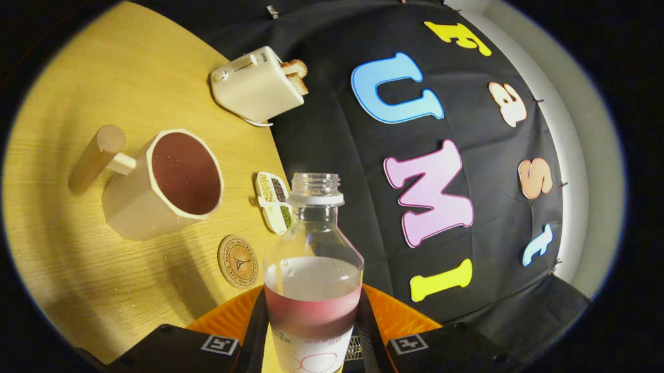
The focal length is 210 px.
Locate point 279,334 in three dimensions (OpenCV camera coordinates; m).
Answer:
(-0.031, 0.106, 0.101)

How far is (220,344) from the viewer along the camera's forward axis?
0.174ft

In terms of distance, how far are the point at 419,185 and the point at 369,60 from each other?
563mm

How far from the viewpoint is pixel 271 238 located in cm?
39.1

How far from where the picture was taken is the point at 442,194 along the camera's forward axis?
675mm

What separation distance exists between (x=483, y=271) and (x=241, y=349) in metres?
0.996

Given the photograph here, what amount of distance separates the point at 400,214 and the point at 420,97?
48.3cm

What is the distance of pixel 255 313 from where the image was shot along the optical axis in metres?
0.092

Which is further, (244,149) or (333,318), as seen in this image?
(244,149)

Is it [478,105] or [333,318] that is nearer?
[333,318]

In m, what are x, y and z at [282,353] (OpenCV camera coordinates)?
(-0.033, 0.138, 0.105)

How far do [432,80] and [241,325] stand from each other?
0.910m

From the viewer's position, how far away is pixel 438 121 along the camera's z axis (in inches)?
26.20

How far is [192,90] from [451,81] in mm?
862

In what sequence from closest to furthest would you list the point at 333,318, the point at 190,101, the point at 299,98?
the point at 333,318 < the point at 190,101 < the point at 299,98

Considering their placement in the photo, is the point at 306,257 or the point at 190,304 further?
the point at 190,304

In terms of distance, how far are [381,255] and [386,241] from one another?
0.064 metres

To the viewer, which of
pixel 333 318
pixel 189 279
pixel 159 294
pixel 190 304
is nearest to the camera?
pixel 333 318

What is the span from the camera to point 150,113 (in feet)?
0.718

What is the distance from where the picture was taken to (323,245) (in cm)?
10.4

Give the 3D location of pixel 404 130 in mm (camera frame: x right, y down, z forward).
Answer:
(245, -219, 673)

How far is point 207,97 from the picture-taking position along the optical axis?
0.395 meters

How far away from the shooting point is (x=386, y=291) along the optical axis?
2.318ft
